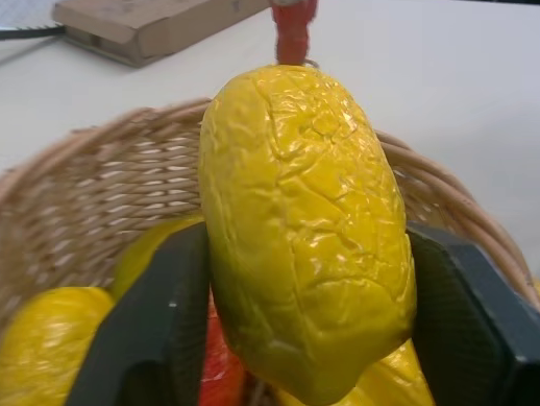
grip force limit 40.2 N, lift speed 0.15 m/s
Query: How far off is point (308, 99) from whoever took this picture?
Result: I'd estimate 93 mm.
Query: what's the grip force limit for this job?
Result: 40.2 N
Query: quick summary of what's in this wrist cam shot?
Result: A gripper's dark fingers are around a shiny, wrinkled yellow object above a wicker basket holding more yellow and red items, on a white surface.
Query: Depth of the point at (308, 236) from the viewer?
Result: It's roughly 74 mm from the lens.
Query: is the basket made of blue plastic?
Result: No, it's tan woven wicker.
Query: Can you tell how far point (266, 91) is from the camera?
Result: Depth: 91 mm.
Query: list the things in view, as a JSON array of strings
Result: ["wrinkled yellow object", "dark gripper fingers", "wicker basket", "other yellow objects", "red object in basket", "small red object behind basket", "brown box", "dark cable", "white surface"]
